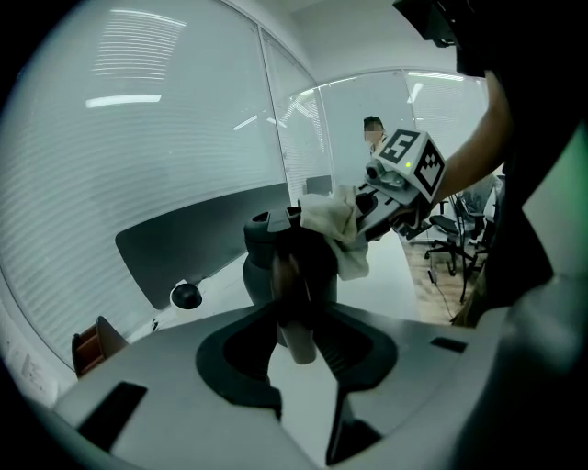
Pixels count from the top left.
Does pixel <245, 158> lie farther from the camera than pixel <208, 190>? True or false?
True.
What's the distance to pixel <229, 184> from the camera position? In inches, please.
21.4
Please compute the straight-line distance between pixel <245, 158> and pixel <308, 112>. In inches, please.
41.6
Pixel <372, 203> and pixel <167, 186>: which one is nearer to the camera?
pixel <372, 203>
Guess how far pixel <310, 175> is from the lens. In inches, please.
47.0
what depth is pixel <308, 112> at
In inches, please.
43.5
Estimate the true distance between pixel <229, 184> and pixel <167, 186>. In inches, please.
9.7
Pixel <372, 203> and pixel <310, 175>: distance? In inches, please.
44.1
